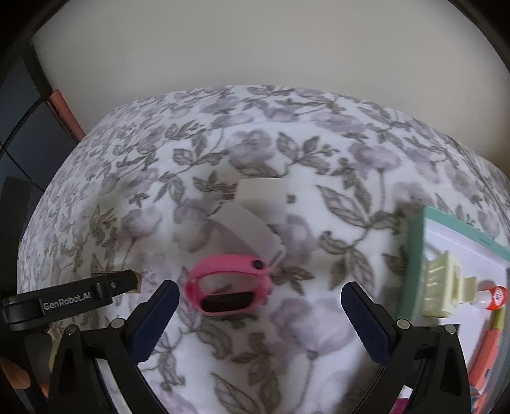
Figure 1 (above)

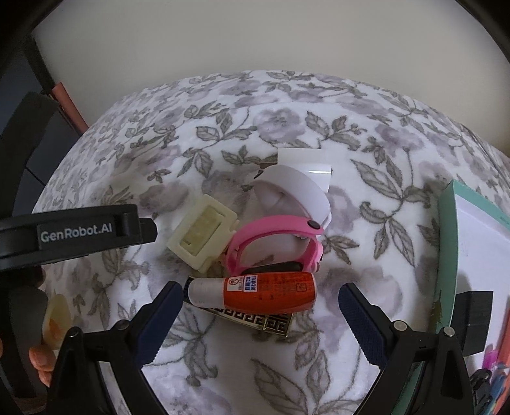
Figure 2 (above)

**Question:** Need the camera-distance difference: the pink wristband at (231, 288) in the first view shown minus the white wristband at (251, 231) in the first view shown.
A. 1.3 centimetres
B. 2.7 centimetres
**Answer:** B

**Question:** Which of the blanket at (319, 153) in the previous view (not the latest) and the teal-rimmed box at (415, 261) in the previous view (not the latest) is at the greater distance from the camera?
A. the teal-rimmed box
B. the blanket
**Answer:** B

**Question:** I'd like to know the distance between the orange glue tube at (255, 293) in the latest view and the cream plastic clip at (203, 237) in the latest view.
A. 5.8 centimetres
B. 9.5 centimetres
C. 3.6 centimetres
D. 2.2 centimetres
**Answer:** A

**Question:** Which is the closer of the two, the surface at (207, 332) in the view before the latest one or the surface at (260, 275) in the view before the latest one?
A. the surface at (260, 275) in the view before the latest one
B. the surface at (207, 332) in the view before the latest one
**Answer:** A

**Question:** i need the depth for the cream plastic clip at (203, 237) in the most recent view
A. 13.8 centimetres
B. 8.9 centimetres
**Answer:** A

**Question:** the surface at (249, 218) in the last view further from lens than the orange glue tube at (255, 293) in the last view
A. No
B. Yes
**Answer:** B

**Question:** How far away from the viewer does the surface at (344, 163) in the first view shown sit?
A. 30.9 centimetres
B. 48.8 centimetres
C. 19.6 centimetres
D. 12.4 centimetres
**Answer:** C

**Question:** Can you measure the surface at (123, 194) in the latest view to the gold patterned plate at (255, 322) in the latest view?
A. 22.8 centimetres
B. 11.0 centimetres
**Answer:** A

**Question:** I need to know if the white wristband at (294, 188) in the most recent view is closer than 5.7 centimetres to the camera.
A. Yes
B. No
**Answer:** B

